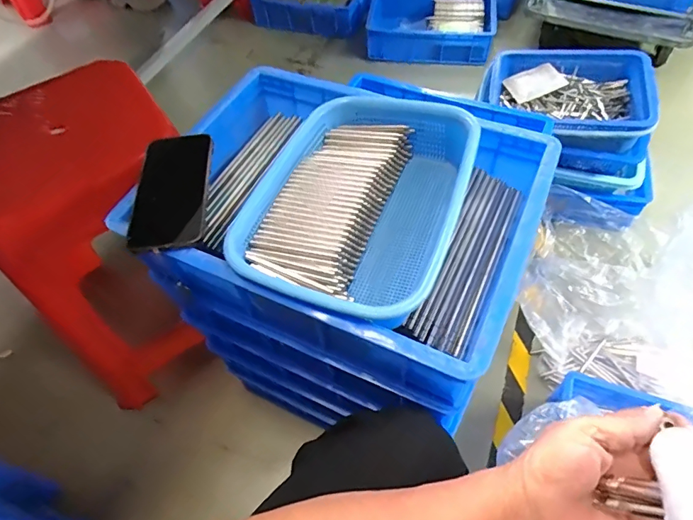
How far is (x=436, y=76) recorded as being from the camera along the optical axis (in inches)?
58.64

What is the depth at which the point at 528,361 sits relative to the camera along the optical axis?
2.855ft

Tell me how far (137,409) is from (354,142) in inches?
26.80

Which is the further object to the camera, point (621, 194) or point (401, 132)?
point (621, 194)

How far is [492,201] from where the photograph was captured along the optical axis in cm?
51.9

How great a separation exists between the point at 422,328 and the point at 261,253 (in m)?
0.176

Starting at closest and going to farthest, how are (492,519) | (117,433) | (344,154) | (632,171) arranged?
(492,519) < (344,154) < (117,433) < (632,171)

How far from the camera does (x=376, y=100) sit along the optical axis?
54.3 cm

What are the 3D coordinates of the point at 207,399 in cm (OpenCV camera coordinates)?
(-27.7, 27.7, 87.8)

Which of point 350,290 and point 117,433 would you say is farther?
point 117,433

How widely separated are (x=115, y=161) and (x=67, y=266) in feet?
0.879

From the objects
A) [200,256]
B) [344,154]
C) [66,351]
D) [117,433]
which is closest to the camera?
[200,256]

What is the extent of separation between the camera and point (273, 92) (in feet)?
2.044

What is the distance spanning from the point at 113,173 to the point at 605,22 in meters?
1.350

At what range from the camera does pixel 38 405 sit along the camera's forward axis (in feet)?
3.883

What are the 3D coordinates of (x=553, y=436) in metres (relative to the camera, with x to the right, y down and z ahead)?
(0.143, 0.122, 0.304)

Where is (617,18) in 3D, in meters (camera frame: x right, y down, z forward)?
(0.773, -0.690, 1.260)

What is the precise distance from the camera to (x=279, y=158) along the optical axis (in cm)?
48.9

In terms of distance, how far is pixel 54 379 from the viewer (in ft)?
3.814

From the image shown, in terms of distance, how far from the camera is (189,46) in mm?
1455

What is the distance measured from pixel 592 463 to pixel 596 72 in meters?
0.939

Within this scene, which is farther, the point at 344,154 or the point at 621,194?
the point at 621,194

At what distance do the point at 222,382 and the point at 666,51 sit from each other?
1.517m
